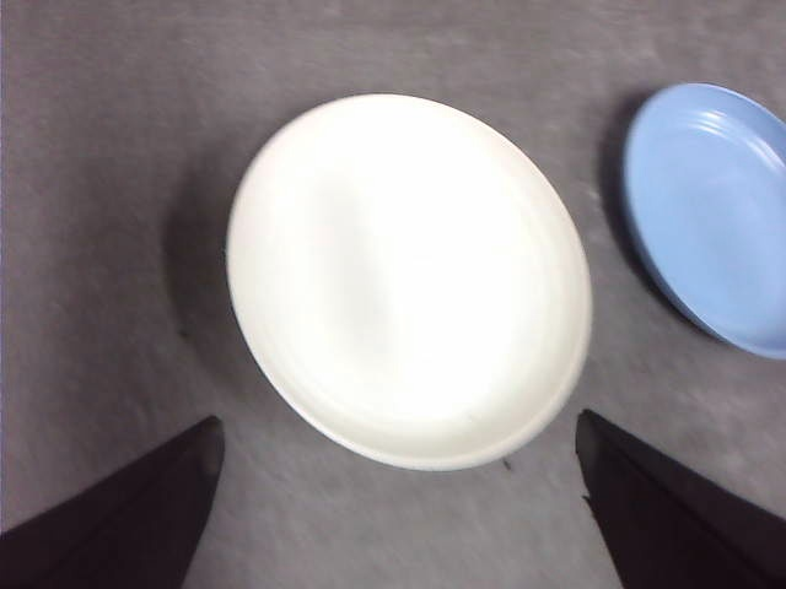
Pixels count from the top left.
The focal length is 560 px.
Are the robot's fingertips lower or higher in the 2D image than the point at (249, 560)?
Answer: Higher
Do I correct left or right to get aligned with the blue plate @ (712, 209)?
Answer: right
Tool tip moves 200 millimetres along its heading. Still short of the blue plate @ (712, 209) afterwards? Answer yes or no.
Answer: Yes
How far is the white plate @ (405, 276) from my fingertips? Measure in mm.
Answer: 200
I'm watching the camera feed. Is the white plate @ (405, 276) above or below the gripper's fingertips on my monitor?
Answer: Above
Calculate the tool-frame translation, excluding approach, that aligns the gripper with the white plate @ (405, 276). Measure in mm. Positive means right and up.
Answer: 1, -31
